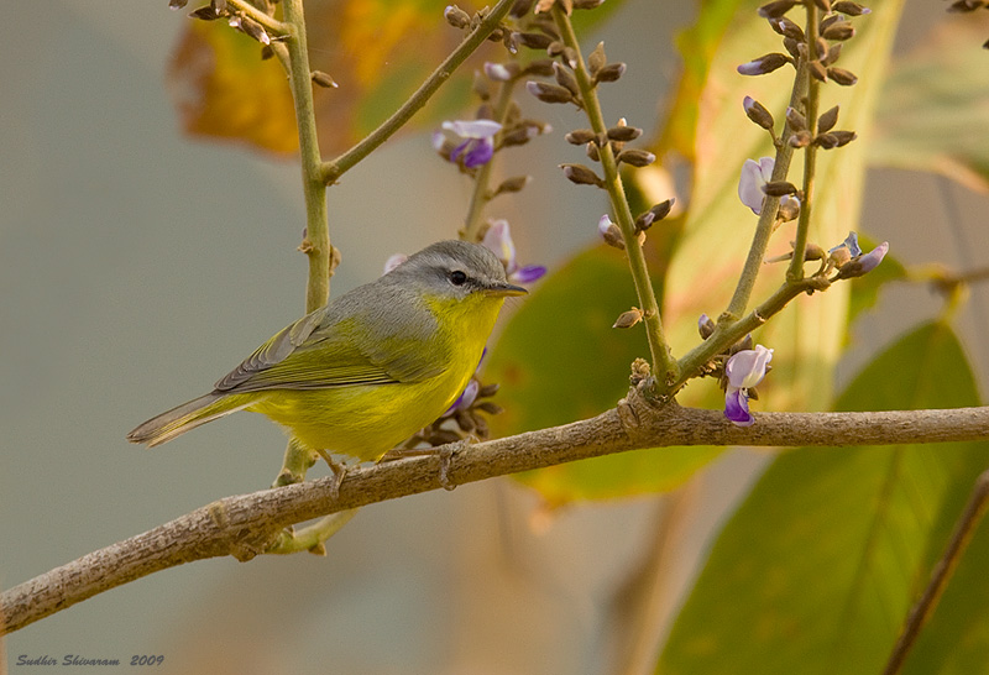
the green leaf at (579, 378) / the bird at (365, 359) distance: 6 cm
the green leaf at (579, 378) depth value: 41 cm
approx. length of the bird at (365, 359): 10 cm
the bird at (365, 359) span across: 4 cm
